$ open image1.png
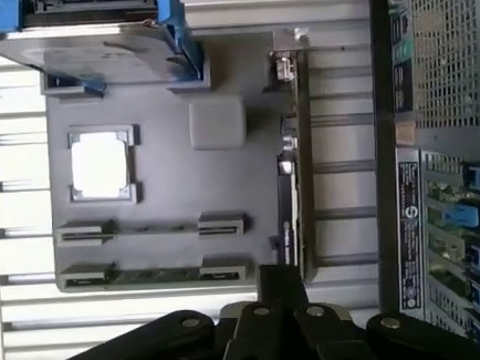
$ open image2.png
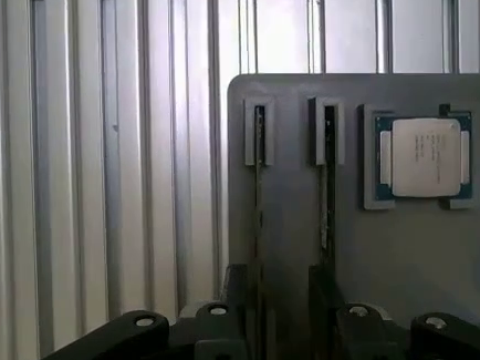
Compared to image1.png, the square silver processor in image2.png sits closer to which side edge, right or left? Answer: right
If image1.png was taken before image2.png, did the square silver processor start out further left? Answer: yes
